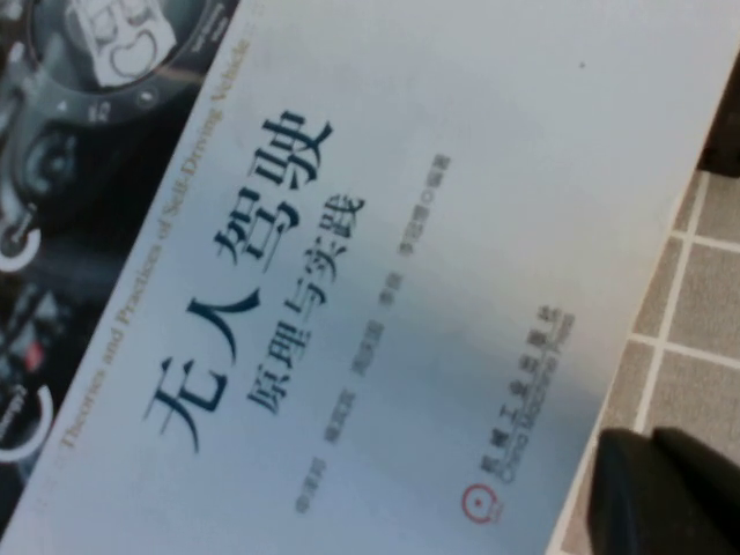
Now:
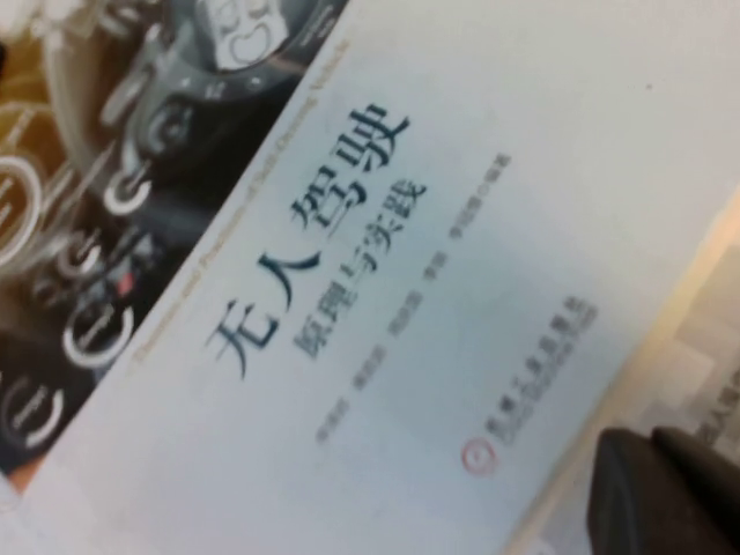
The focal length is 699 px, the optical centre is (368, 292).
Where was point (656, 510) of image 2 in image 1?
on the gripper
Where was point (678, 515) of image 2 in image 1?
on the gripper
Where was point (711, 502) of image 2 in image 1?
on the gripper
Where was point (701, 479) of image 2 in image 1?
on the gripper
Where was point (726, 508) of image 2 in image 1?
on the gripper
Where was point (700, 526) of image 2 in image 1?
on the gripper
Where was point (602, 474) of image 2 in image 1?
on the gripper
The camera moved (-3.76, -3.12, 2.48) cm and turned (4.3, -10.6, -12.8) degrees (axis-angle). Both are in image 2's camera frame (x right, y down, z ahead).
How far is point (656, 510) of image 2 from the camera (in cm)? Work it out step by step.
Match in image 1: it moves with the camera, so can't triangulate
Depth ≈ 8.8 cm
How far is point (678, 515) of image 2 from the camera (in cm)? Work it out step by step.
Match in image 1: it moves with the camera, so can't triangulate
Depth ≈ 8.7 cm
